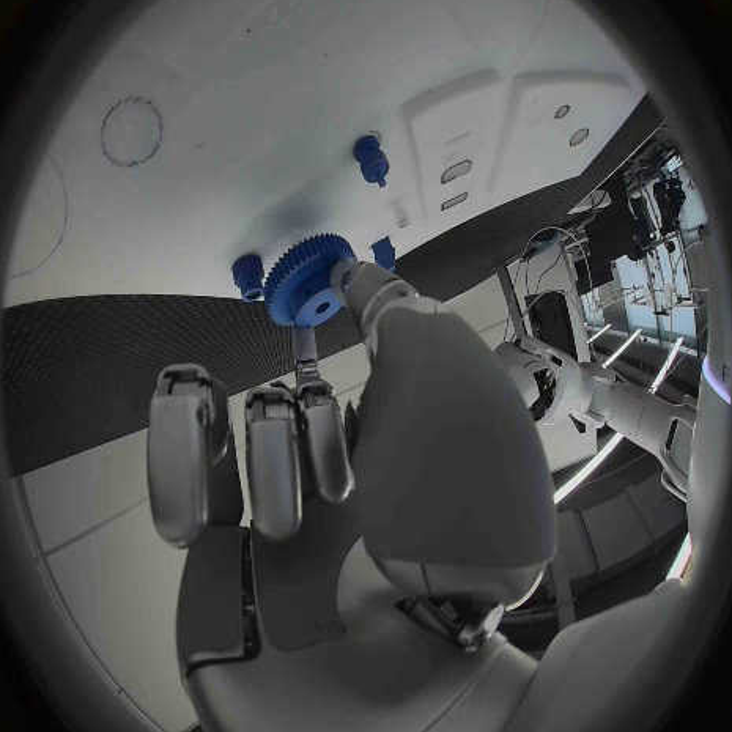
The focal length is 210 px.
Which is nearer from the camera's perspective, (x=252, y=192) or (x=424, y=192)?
(x=252, y=192)

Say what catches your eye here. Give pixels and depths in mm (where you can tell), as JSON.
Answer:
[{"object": "small blue peg", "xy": [247, 274], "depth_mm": 124}, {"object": "gear", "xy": [309, 280]}]

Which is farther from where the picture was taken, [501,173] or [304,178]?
[501,173]

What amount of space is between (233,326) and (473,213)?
291 millimetres

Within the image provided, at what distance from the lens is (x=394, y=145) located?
9.2 cm

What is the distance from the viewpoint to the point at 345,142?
0.081m

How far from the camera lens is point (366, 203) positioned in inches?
5.22

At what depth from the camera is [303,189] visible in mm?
98

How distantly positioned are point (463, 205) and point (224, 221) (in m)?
0.198

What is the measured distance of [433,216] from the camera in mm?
178

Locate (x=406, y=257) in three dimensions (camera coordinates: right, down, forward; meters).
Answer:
(0.056, -0.118, 0.274)

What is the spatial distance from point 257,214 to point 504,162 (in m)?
0.182

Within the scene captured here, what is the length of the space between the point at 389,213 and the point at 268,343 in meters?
0.291

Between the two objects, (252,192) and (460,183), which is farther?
(460,183)

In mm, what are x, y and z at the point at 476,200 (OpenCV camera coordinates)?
(108, -128, 168)

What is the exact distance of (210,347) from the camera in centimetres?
23.5

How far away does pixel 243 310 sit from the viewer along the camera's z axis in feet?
0.666

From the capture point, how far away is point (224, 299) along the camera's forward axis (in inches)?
6.39
